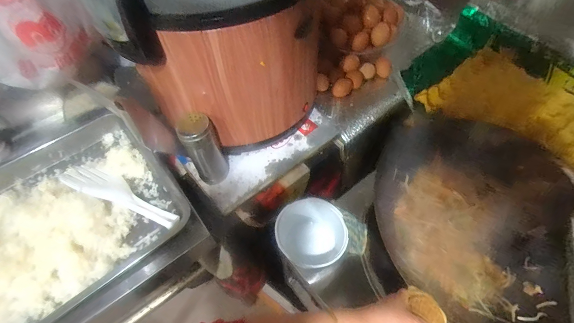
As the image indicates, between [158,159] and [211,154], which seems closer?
[211,154]

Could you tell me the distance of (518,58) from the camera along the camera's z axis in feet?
2.507

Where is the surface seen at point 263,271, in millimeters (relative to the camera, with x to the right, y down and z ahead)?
(-60, 280, 739)

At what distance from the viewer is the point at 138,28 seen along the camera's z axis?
0.420 meters

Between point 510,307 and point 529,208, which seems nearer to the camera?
point 510,307

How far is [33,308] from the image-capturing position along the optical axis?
47.4 centimetres

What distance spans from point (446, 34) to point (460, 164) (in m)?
0.519

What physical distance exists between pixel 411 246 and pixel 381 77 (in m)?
0.482

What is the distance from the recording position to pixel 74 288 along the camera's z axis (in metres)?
0.480

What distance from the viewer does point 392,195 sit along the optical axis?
55.5 cm

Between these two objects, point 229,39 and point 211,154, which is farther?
point 211,154

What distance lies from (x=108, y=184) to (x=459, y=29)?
1008 millimetres

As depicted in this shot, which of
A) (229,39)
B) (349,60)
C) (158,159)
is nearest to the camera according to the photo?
(229,39)

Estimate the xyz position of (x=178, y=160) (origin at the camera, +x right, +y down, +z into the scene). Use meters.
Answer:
(-0.249, -0.003, 0.665)

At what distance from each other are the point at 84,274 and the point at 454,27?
1091mm

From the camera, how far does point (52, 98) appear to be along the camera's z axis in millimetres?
692

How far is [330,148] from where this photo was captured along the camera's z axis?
684mm

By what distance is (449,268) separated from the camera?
1.645 feet

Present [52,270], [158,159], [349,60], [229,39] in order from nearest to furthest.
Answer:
[229,39] → [52,270] → [158,159] → [349,60]

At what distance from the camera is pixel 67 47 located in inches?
25.13

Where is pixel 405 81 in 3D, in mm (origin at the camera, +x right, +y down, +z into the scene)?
(317, -213, 774)

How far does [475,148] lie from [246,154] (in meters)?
0.479

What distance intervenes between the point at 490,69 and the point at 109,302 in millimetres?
1001
